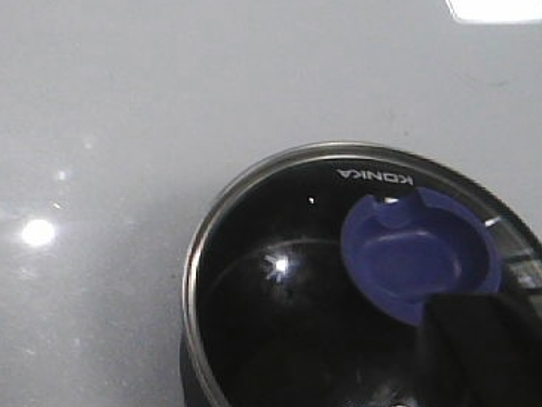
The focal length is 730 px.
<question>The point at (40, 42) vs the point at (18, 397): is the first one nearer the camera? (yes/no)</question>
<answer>no</answer>
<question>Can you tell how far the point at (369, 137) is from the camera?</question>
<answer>19.4in</answer>
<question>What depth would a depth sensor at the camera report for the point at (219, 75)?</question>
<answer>19.7in</answer>
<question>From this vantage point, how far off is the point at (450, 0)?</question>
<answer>22.8in</answer>
